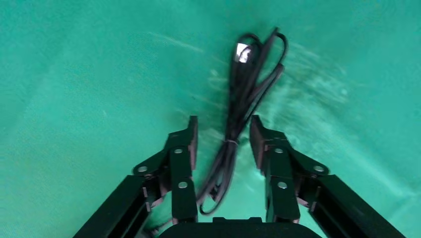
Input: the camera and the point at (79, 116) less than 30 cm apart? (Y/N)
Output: Y
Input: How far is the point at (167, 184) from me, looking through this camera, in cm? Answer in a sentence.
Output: The point at (167, 184) sits 11.7 cm from the camera.
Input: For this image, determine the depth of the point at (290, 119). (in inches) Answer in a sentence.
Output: Relative to the camera, the point at (290, 119) sits at a depth of 7.6 in.
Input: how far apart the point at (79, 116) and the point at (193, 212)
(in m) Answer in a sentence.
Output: From the point at (79, 116) to the point at (193, 212) it is 0.136 m.
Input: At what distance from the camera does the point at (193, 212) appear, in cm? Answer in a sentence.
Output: The point at (193, 212) has a depth from the camera of 8.0 cm.
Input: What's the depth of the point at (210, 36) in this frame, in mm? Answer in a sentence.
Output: The range from the camera to the point at (210, 36) is 166 mm.
